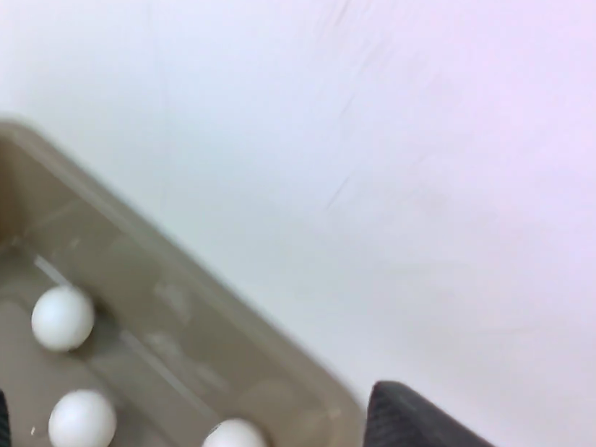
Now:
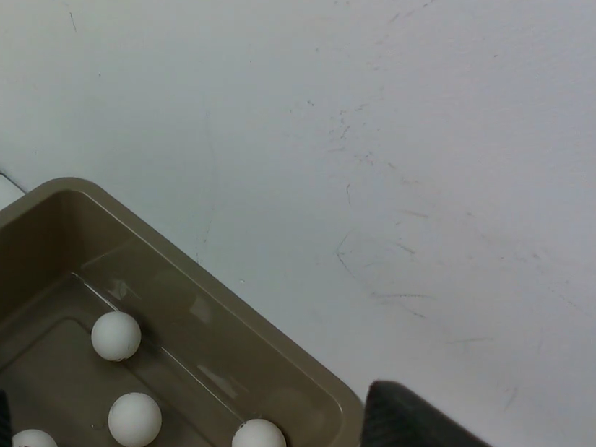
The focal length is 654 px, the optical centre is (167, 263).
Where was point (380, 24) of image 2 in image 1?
out of view
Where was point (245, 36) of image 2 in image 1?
out of view
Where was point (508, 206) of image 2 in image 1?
out of view
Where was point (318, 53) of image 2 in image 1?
out of view
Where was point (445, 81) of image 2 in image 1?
out of view
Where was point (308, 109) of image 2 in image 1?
out of view
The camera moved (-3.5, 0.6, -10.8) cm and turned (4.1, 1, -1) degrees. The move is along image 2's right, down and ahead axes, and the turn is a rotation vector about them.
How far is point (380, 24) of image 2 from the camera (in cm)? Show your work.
Same point in image 1: out of view, so can't triangulate
Depth by eye ≈ 28.1 cm
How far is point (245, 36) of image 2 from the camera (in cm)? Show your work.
Same point in image 1: out of view, so can't triangulate
Depth by eye ≈ 33.7 cm
